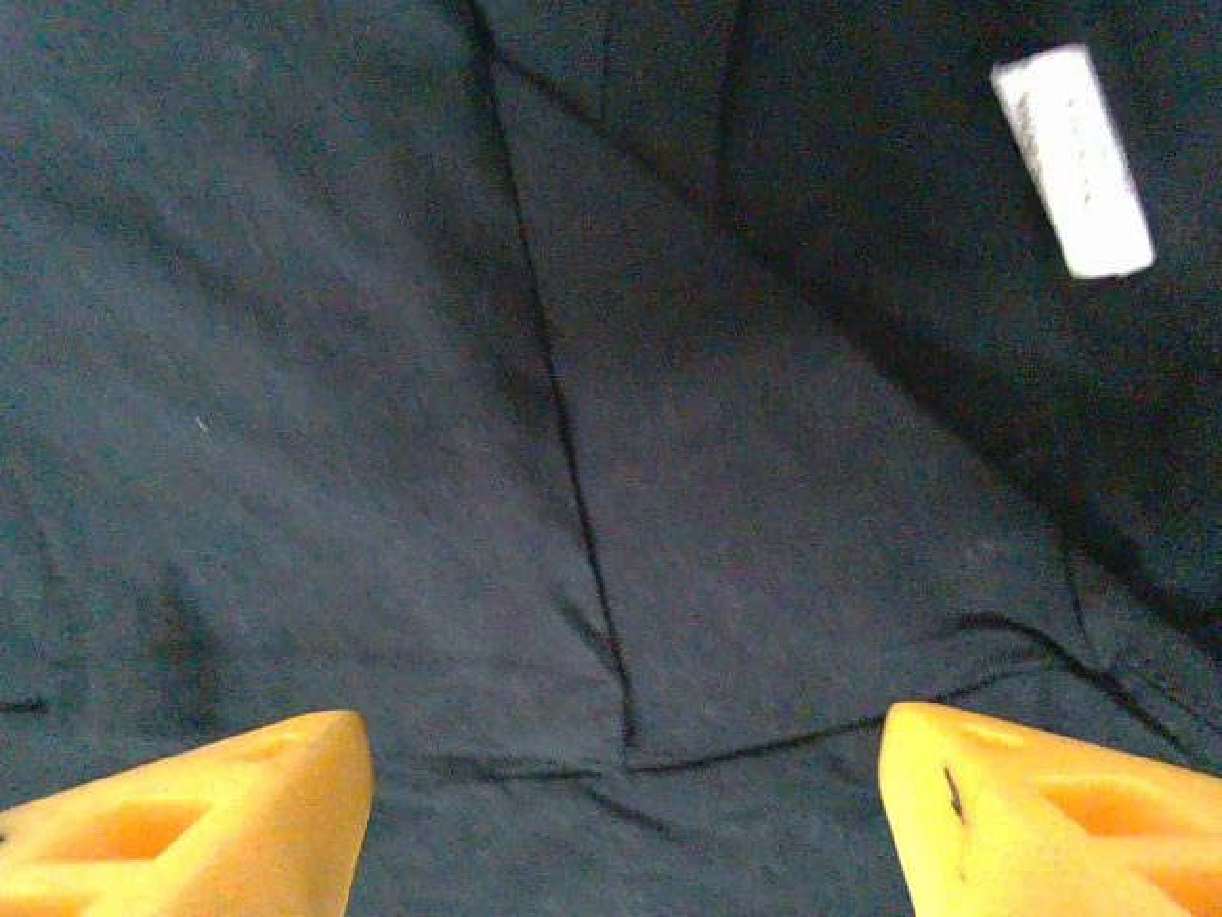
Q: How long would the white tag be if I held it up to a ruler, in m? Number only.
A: 0.034
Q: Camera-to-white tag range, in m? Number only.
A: 0.109
